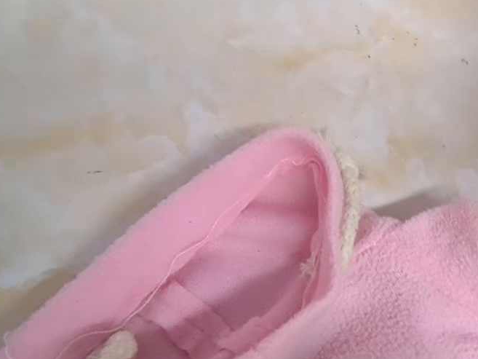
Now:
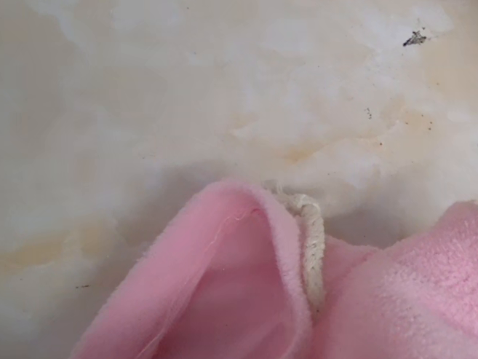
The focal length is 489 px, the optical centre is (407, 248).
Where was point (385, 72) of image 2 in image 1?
out of view
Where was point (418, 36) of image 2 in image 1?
out of view
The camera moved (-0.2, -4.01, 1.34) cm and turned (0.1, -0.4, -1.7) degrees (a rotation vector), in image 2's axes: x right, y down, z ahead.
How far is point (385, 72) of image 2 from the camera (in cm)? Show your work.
In image 1: out of view, so can't triangulate
Estimated depth ≈ 22.4 cm
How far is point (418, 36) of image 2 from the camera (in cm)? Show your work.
In image 1: out of view, so can't triangulate
Estimated depth ≈ 23.7 cm
